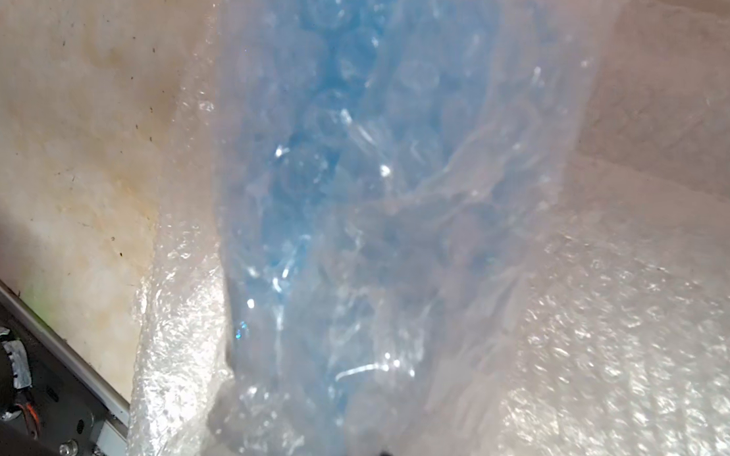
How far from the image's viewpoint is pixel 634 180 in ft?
0.616

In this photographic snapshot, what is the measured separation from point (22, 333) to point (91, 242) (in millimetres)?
96

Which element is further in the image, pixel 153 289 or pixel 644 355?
pixel 153 289

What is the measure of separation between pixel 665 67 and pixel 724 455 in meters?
0.148

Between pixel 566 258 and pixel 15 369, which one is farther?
pixel 15 369

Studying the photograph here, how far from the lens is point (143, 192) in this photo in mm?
313

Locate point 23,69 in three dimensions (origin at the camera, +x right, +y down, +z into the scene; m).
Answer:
(-0.280, -0.120, 0.363)

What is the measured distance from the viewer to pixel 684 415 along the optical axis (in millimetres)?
179

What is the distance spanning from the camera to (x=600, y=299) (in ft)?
0.631

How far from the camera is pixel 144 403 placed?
30.3cm

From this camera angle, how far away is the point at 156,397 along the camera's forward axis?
0.297 metres

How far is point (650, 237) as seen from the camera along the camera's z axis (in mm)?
186

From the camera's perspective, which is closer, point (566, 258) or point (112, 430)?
point (566, 258)

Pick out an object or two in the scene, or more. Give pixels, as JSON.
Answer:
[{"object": "blue wine glass", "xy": [376, 129]}]

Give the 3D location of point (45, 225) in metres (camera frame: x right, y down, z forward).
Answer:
(-0.255, -0.001, 0.350)

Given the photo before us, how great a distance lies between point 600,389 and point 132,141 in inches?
12.67

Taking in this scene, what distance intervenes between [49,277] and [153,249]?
0.111 metres

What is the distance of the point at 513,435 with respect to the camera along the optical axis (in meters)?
0.204
